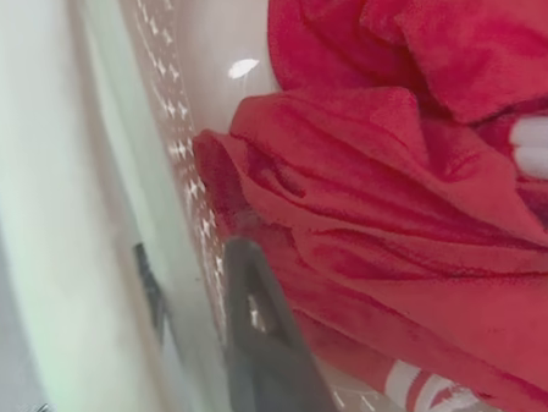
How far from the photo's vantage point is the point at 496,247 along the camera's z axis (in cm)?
16.5

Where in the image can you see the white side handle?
[31,102]

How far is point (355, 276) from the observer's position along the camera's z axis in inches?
6.79

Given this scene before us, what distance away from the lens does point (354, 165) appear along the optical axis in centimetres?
16.9

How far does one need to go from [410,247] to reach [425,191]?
16 millimetres

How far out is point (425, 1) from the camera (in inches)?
6.39

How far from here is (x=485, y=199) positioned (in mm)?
155

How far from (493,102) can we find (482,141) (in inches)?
0.40

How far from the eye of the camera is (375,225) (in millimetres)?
168

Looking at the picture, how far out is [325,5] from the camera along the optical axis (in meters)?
0.190

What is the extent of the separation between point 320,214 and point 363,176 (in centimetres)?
1.6

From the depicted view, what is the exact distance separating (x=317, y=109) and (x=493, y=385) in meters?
0.096

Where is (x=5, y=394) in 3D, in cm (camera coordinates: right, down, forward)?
(-17.0, 11.9, 36.0)

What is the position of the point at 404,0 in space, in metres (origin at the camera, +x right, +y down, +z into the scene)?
(0.035, -0.056, 0.167)

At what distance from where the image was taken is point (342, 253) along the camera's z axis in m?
0.173
